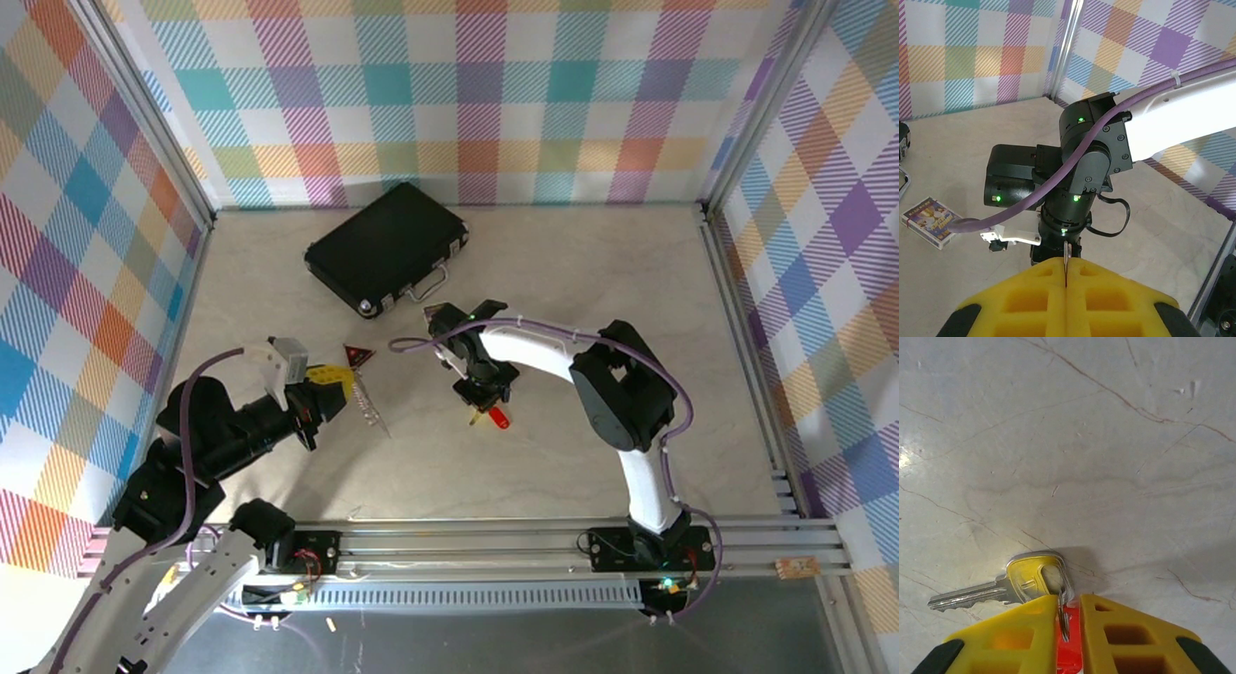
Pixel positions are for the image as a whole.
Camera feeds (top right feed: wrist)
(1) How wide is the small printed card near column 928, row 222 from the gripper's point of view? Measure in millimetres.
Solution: 62 mm
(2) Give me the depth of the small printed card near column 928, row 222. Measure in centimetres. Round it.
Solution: 44 cm
